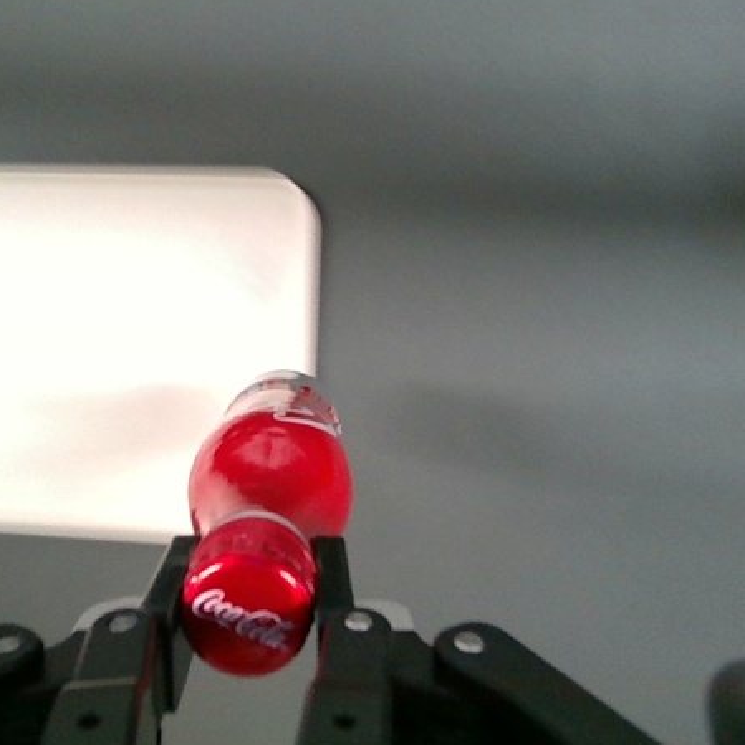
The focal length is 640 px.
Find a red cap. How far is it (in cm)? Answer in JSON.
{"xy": [250, 576], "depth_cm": 12.0}
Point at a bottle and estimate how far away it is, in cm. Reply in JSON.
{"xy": [269, 477], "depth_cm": 16.4}
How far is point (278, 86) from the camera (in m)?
0.439
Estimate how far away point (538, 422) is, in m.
0.452
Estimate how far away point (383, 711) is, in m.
0.079
